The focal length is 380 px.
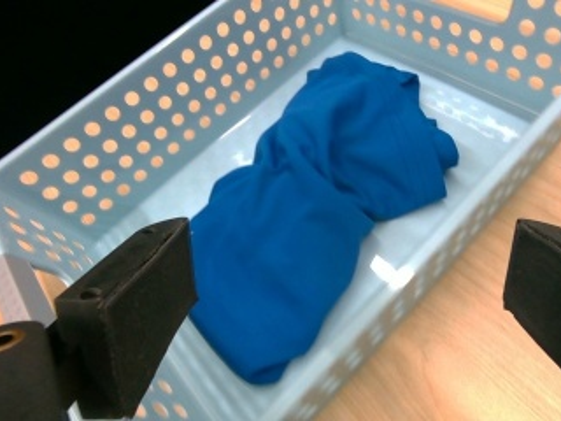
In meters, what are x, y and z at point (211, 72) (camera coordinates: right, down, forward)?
(-0.047, -0.096, 0.269)

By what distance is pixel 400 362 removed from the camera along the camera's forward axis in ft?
0.611

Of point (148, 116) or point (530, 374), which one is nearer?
point (530, 374)

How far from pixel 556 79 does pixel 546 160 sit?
4.7 centimetres

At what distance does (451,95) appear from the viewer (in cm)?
26.0

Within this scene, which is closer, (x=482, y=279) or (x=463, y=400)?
(x=463, y=400)

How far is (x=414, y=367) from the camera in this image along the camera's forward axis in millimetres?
183

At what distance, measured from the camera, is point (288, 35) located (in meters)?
0.292

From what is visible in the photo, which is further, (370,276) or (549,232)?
(370,276)

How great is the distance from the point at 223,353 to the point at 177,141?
15.3 centimetres

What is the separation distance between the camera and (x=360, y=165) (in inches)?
8.74

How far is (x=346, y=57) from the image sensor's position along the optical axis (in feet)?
0.911

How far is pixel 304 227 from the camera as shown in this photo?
7.89 inches

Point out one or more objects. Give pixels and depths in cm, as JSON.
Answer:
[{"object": "basket", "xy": [160, 113], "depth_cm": 26.2}]

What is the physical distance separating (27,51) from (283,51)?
0.825m

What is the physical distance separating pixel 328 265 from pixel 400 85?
5.44 inches

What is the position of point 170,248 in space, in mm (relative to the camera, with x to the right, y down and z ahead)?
(-23, 8, 84)

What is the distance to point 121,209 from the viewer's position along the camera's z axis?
0.283m
